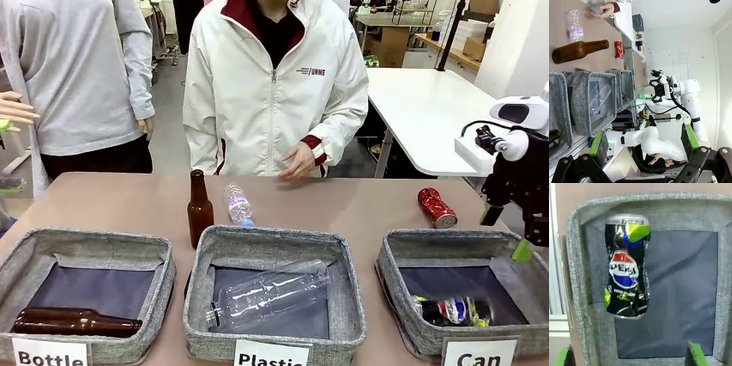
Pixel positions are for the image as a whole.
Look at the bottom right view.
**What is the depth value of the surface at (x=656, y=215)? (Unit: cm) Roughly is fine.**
Around 30 centimeters

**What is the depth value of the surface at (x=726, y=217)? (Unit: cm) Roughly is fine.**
Around 29 centimeters

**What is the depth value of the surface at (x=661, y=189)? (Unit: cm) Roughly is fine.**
Around 31 centimeters

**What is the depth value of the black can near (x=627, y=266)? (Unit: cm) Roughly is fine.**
Around 27 centimeters

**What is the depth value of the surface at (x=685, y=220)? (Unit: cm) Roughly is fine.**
Around 30 centimeters

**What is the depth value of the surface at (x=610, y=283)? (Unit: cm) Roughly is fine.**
Around 28 centimeters

